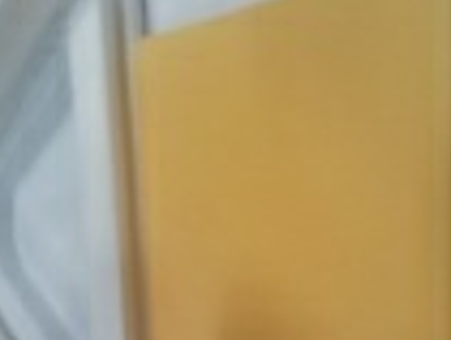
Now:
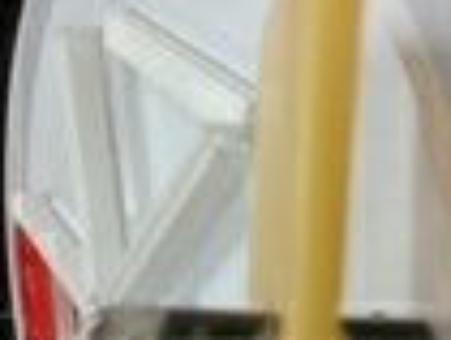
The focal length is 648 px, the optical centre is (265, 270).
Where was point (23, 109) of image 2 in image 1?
out of view
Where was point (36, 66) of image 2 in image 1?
out of view
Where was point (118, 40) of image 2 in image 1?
out of view
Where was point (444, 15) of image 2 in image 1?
out of view
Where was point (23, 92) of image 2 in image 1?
out of view
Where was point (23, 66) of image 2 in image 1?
out of view
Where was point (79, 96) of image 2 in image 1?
out of view
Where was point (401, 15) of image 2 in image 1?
out of view
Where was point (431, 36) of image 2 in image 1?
out of view
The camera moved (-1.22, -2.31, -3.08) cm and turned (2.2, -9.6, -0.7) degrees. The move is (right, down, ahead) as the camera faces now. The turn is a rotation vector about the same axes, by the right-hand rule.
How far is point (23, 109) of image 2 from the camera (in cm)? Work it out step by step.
In image 1: out of view, so can't triangulate
Estimated depth ≈ 27.5 cm
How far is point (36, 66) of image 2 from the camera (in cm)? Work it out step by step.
In image 1: out of view, so can't triangulate
Estimated depth ≈ 26.1 cm
